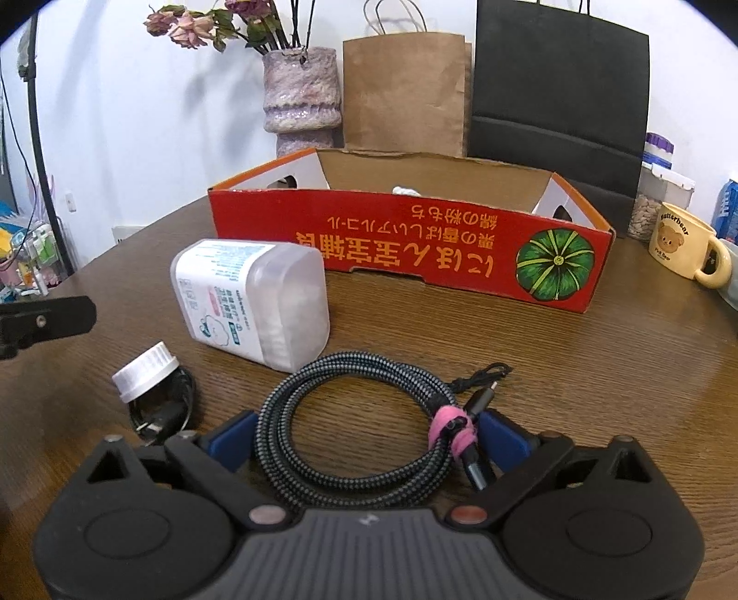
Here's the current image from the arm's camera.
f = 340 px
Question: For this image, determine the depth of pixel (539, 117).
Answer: It's about 355 millimetres away.

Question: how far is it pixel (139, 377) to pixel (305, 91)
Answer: Roughly 492 millimetres in a straight line.

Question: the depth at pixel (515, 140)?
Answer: I'd estimate 387 millimetres.

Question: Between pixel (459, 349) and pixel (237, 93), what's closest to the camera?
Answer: It looks like pixel (459, 349) is nearer.

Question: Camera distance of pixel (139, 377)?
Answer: Estimated at 152 millimetres.

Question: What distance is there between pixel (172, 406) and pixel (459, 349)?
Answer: Close to 166 millimetres.

